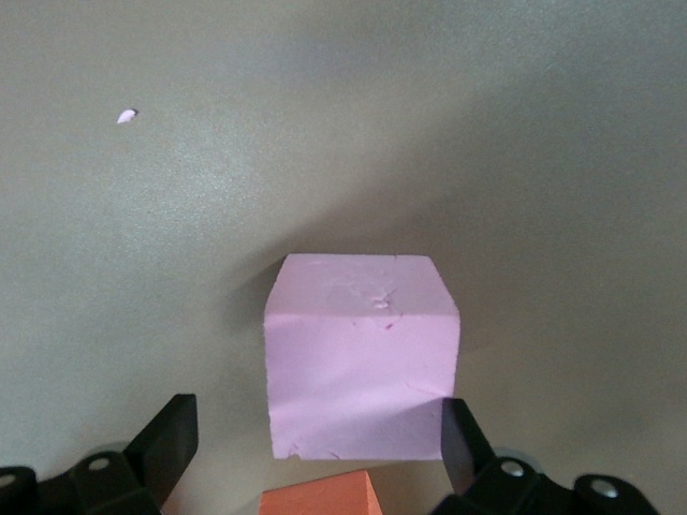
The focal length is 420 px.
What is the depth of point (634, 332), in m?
0.20
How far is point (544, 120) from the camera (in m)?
0.17
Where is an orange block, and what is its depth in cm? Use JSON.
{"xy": [347, 494], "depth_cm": 21.9}
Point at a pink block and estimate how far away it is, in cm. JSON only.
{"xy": [363, 327], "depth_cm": 13.4}
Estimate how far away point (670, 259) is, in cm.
19.0
